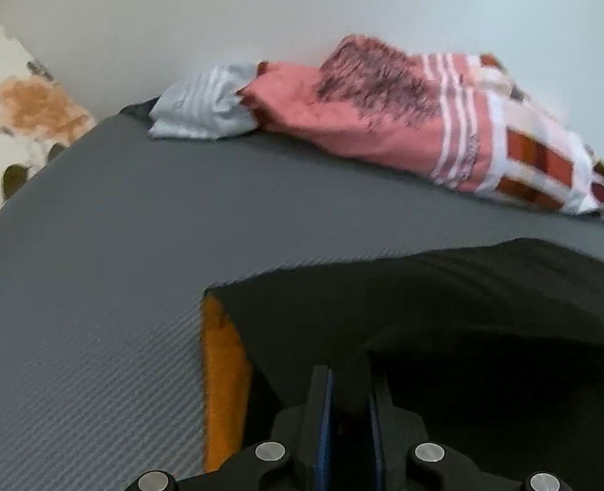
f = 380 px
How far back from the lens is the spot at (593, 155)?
About 64.7 cm
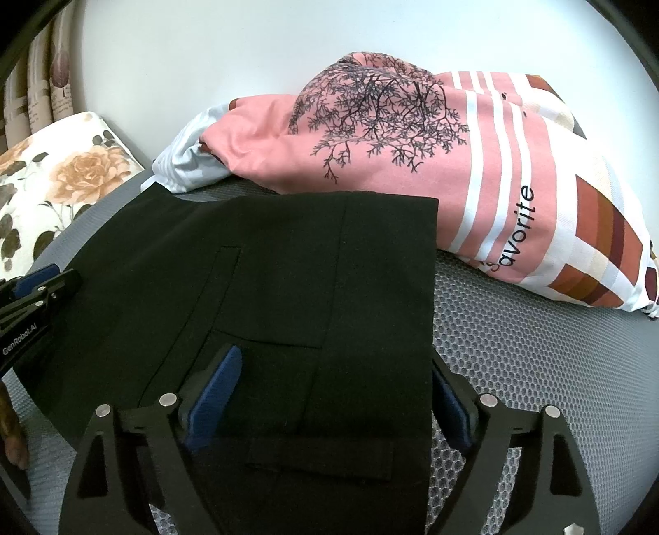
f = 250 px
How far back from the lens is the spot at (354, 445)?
About 6.9 cm
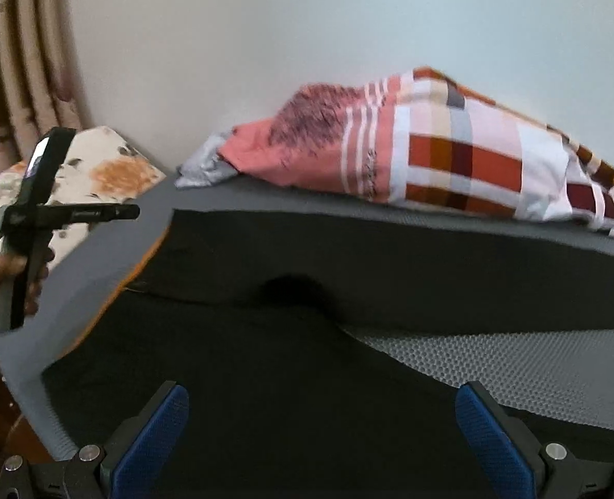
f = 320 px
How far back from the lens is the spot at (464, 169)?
About 39.1 cm
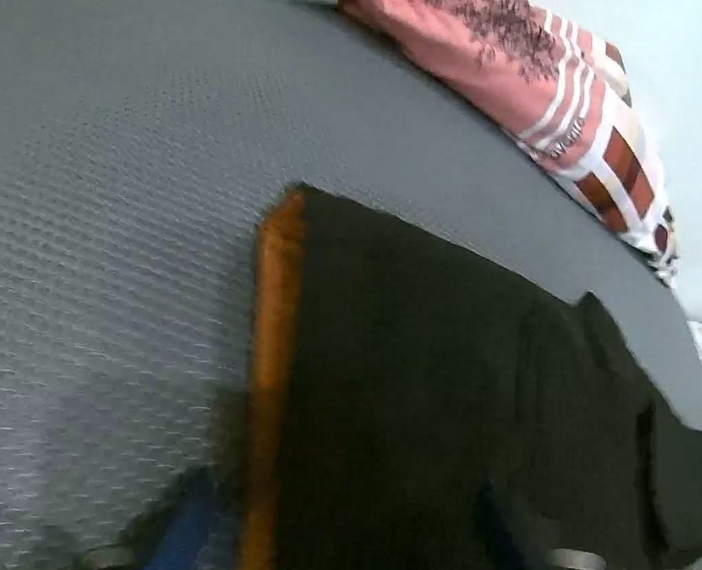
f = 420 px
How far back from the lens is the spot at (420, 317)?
About 14.6 cm
